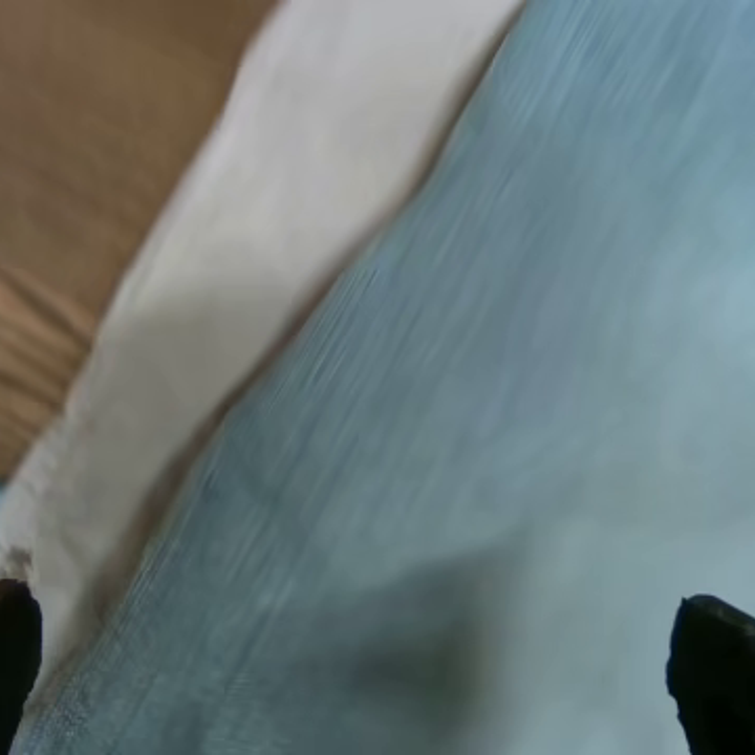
Query: What lateral correction lines the TCP up with the denim seen at (644, 389)?
Result: Right: 0.078 meters
Query: How much farther forward along the gripper's pointing direction is the denim seen at (644, 389) than the fingertips?
Result: 0.096 meters
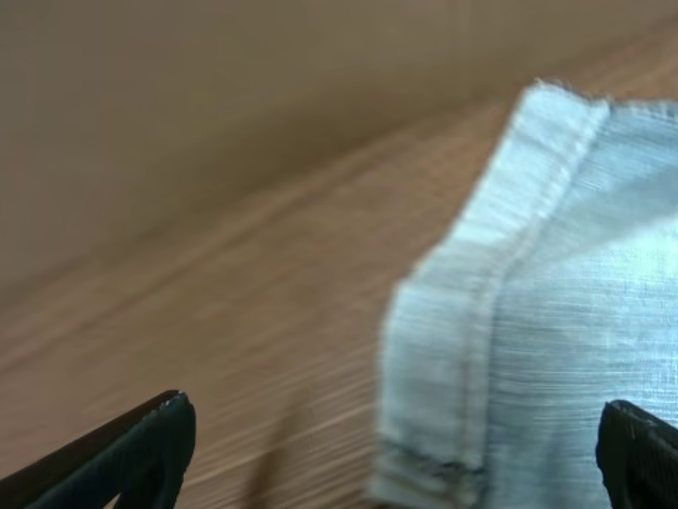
Query: What lateral correction lines the TCP up with the denim?
Result: Right: 0.088 meters
Query: How much farther forward along the gripper's pointing direction is the denim than the fingertips?
Result: 0.081 meters
